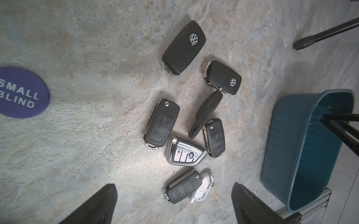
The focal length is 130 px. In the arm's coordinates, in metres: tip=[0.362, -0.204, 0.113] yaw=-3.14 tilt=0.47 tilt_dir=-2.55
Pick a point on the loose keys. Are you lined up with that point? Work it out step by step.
Loose keys: at (162, 123)
Going straight down, the gripper lands at: (151, 143)
Gap right in the picture ≈ 0.016 m
Gap up in the picture ≈ 0.025 m
Picture right, in the arm's axes = (cos(yaw), sin(yaw)) = (cos(-3.14), sin(-3.14)) = (-1.000, -0.002)
Picture up, in the arm's axes = (-sin(yaw), cos(yaw)) = (0.002, -1.000)
Move = gap right × picture right + gap up × picture up = 0.016 × (-1.000, -0.002) + 0.025 × (0.002, -1.000) = (-0.016, -0.025) m
Target = tip + move = (0.362, -0.204) + (-0.016, -0.025) = (0.346, -0.229) m
Length of the move = √((-0.016)² + (-0.025)²) = 0.030 m
Lined up (within 0.02 m)? 0.030 ≥ 0.02, so no
